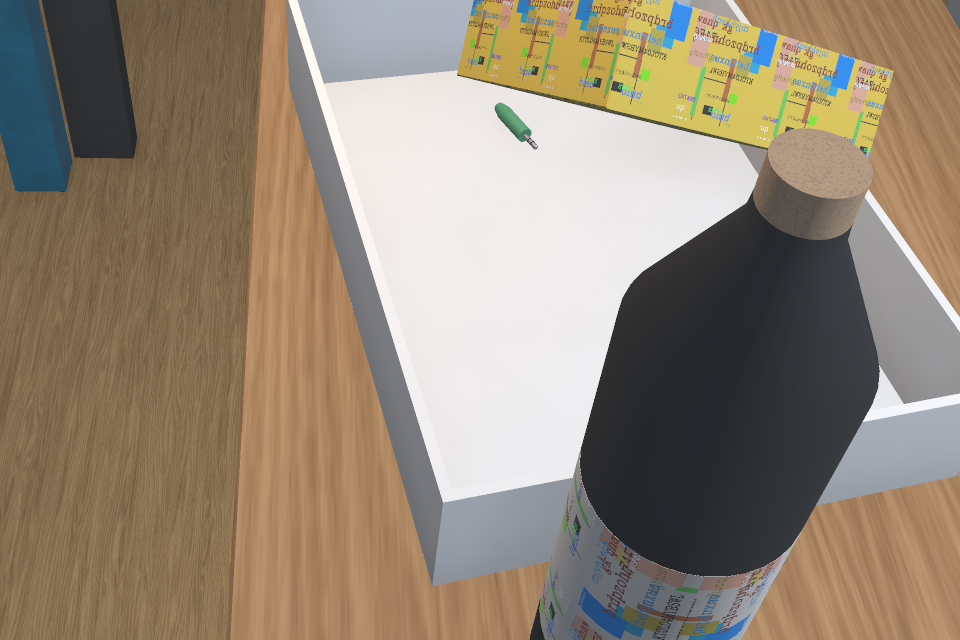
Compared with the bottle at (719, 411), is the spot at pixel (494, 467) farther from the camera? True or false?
True.

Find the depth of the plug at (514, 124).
That's 806 mm.

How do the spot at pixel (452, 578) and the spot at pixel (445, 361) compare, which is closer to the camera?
Going with the spot at pixel (452, 578).

